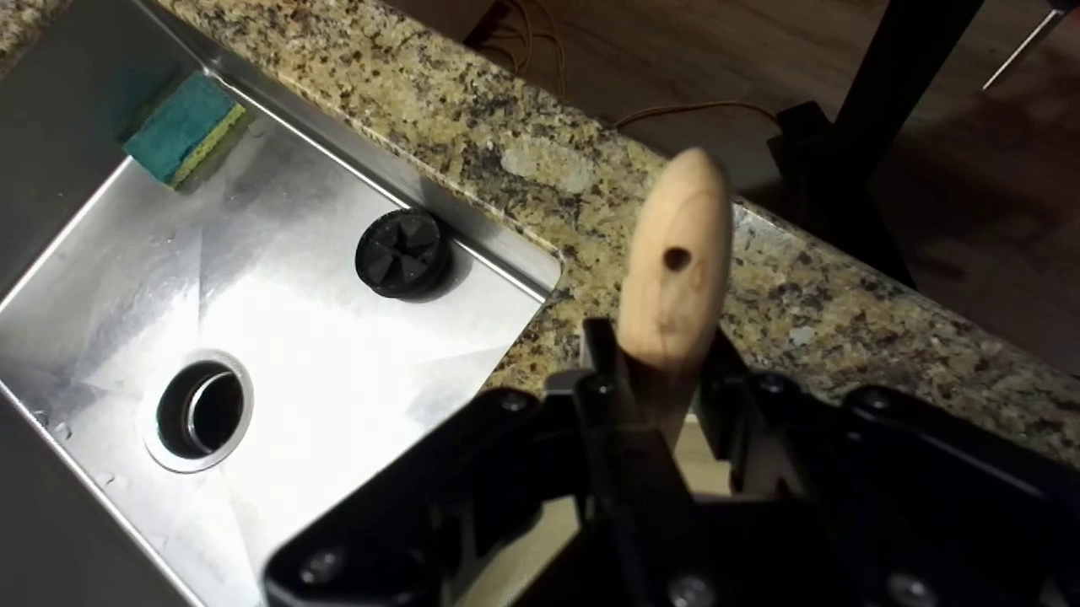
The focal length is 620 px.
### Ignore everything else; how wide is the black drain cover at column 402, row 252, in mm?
~87 millimetres

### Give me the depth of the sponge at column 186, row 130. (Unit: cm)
~62.9 centimetres

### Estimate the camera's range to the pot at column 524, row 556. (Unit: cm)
~30.6 centimetres

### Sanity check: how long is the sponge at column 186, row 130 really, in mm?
~110 millimetres

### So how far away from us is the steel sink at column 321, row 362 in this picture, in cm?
~56.4 centimetres

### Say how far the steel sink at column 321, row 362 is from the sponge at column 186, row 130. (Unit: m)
~0.288 metres

